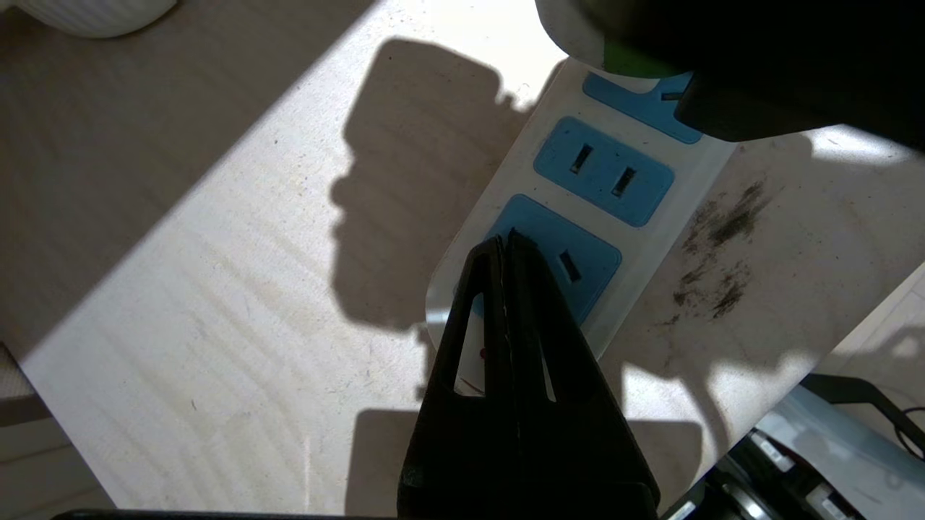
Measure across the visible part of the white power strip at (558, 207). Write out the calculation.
Physical size: about 5.1 cm
Opposite edges: (497, 170), (657, 266)
Apparent size = sqrt((657 - 497)^2 + (266 - 170)^2) = 187 px
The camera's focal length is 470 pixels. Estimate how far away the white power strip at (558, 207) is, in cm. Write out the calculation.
Depth = focal length * physical size / apparent size = 470 * 5.1 / 187 = 12.8 cm
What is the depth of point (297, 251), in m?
0.181
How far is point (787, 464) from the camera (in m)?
0.585
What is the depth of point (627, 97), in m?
0.127
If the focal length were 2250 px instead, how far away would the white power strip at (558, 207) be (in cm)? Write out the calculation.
Depth = focal length * physical size / apparent size = 2250 * 5.1 / 187 = 61.4 cm
